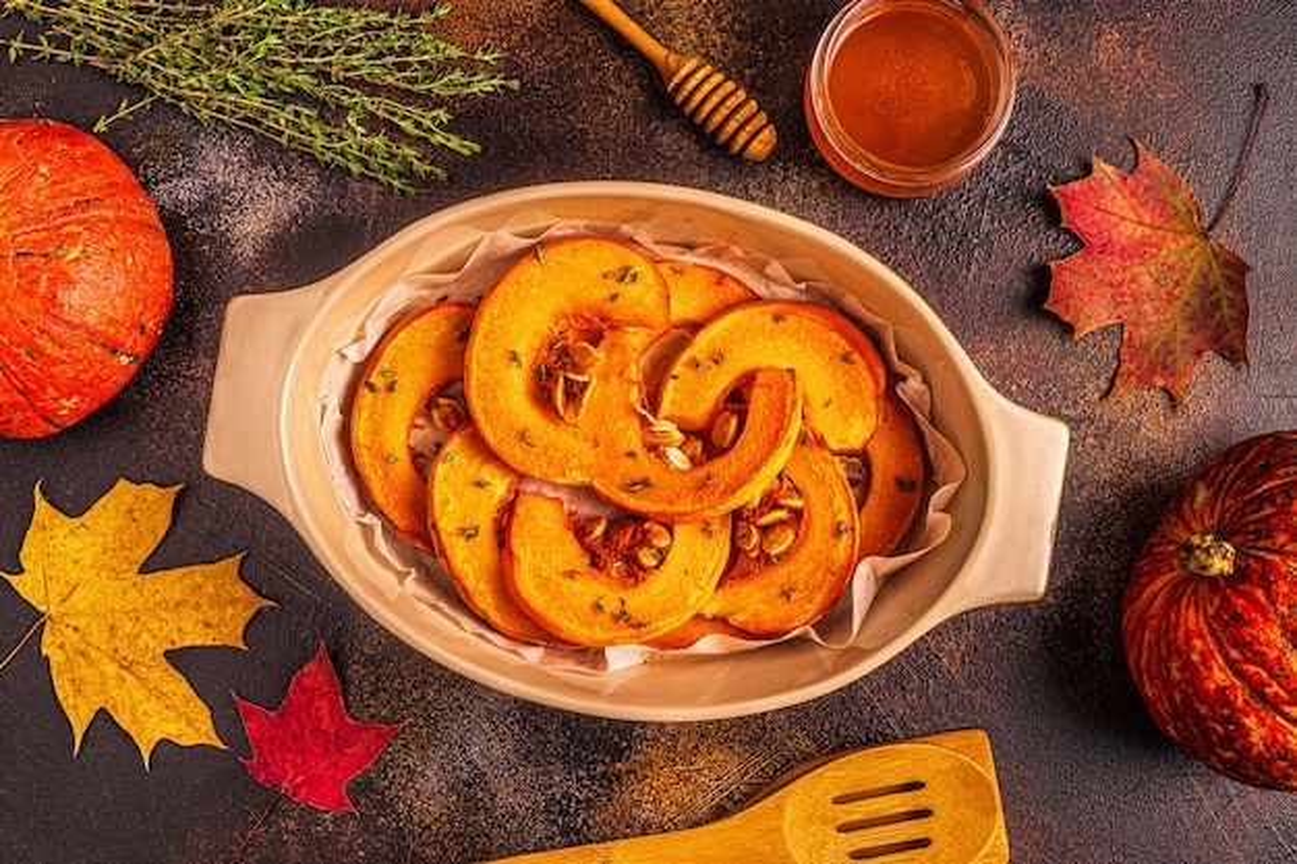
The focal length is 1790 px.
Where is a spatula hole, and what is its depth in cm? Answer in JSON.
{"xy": [879, 792], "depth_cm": 72.8}
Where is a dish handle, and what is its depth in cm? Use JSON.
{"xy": [255, 392], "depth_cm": 65.8}
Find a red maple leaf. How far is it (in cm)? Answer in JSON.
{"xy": [1148, 274], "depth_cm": 74.1}
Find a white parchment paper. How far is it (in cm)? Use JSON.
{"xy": [655, 243], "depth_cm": 70.2}
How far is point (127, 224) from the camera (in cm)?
70.3
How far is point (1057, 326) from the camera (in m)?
0.745
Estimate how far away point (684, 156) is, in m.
0.736
